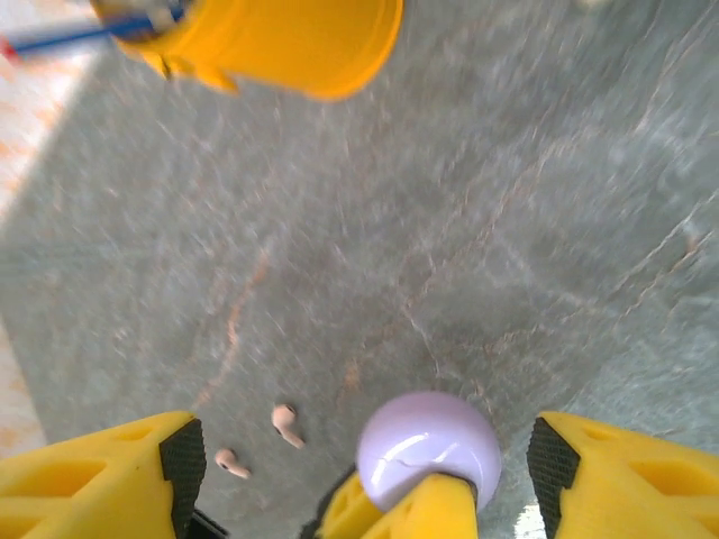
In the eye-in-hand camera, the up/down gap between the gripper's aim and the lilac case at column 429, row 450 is 4.3 centimeters down.
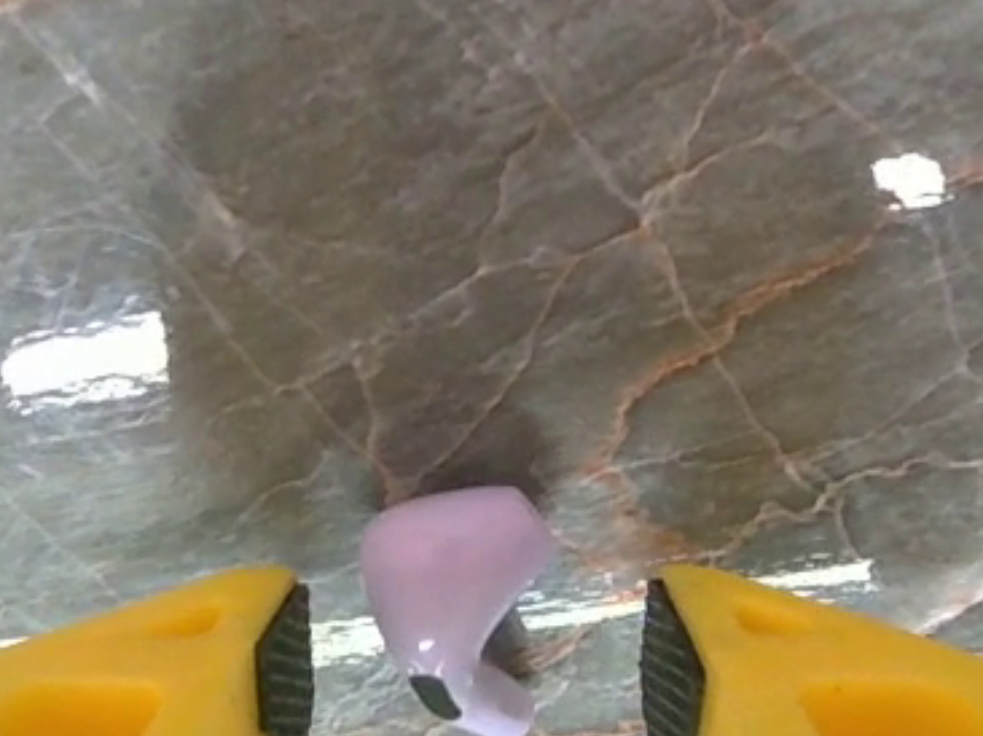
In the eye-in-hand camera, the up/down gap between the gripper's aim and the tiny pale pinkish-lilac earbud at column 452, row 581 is 0.7 centimeters up.
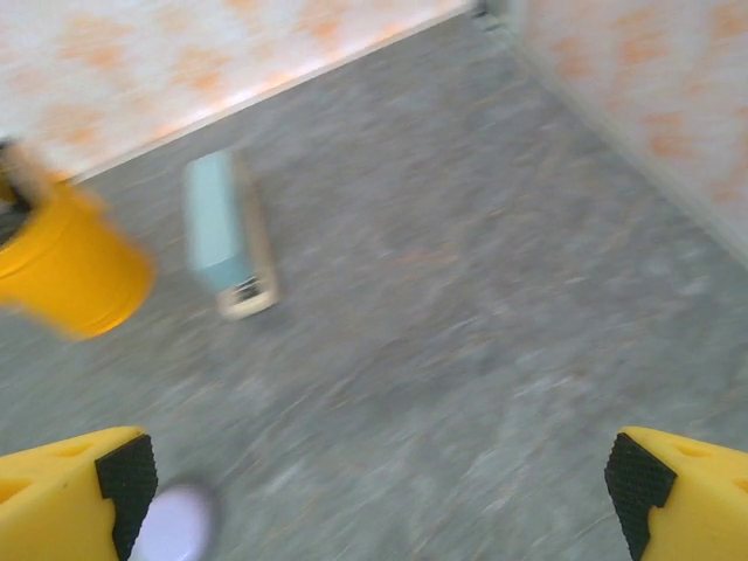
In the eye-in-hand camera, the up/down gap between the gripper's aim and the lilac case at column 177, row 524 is 18.3 centimeters down.
